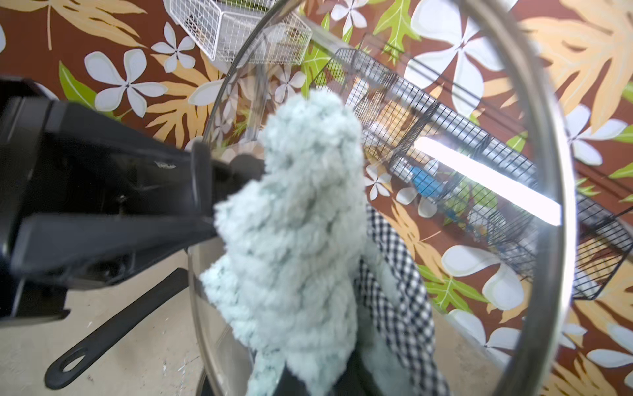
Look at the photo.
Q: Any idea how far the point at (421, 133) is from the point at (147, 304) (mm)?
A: 587 millimetres
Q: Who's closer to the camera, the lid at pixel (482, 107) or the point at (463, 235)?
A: the lid at pixel (482, 107)
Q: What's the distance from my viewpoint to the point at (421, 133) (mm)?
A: 511 millimetres
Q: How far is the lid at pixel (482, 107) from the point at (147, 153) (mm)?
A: 553 millimetres
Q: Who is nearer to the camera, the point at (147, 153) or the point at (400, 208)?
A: the point at (147, 153)
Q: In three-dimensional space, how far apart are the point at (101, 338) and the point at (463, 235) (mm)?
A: 692 millimetres
